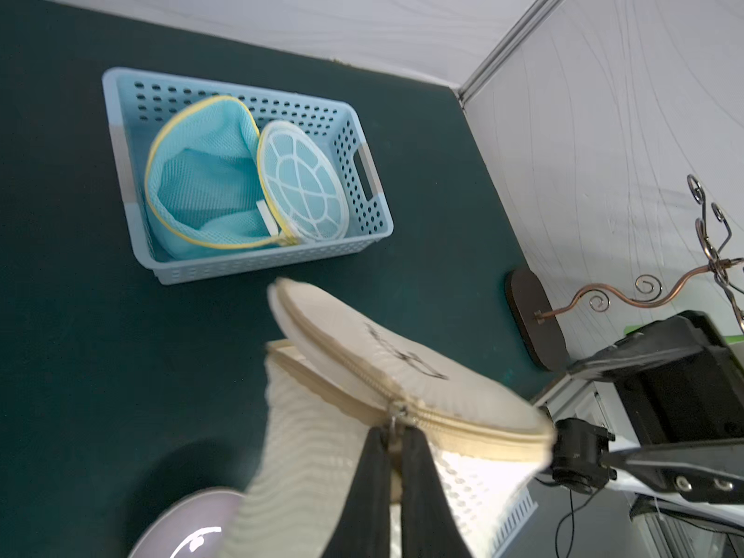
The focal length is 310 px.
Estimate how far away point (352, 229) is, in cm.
51.0
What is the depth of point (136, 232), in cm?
28.5
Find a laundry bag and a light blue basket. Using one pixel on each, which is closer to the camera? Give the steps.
Laundry bag: at (217, 148), depth ≈ 38.6 cm
Light blue basket: at (143, 96), depth ≈ 35.1 cm
Compare the depths: 35.1 < 38.6
Closer: light blue basket
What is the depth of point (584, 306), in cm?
70.9
